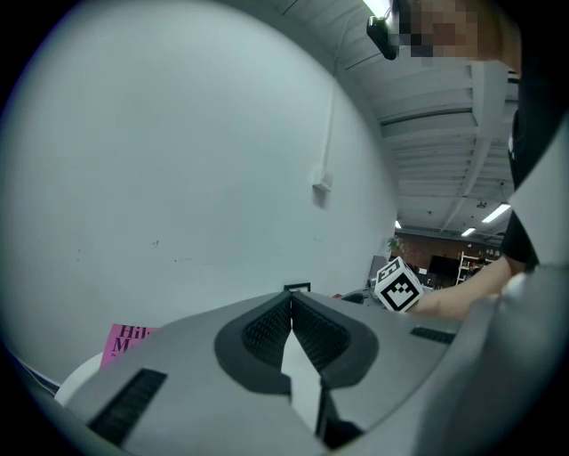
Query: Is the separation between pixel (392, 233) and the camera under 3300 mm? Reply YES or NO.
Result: YES
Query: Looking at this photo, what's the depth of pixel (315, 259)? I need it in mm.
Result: 621 mm
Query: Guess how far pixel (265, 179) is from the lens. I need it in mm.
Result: 431 mm
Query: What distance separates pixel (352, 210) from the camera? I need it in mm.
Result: 794 mm
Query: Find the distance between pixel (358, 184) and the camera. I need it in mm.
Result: 827 mm
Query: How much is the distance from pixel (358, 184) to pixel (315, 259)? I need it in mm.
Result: 604 mm
